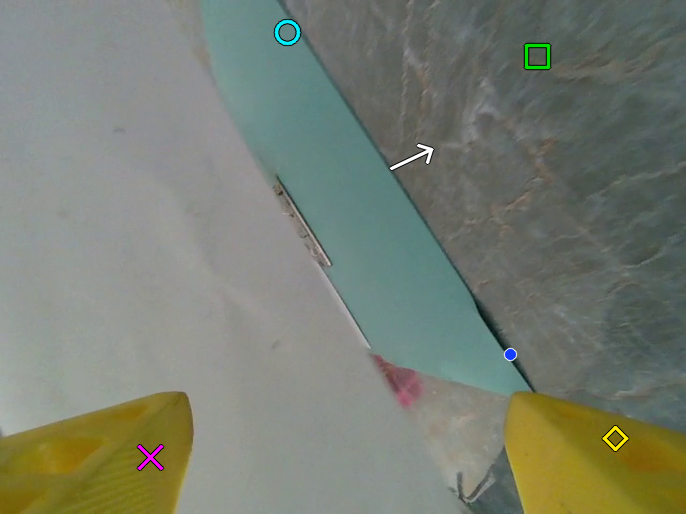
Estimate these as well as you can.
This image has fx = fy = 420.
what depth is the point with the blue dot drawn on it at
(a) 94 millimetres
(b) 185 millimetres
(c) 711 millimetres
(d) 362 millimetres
b
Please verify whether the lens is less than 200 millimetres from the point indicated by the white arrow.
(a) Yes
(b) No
a
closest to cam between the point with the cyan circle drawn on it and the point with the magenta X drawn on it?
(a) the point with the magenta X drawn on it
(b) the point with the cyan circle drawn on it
a
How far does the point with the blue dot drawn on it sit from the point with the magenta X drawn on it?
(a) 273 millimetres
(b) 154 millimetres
b
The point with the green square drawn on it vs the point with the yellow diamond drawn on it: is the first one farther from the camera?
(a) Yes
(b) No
a
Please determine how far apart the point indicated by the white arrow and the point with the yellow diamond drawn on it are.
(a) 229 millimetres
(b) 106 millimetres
b
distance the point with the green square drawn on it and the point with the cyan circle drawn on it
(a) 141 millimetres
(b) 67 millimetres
a
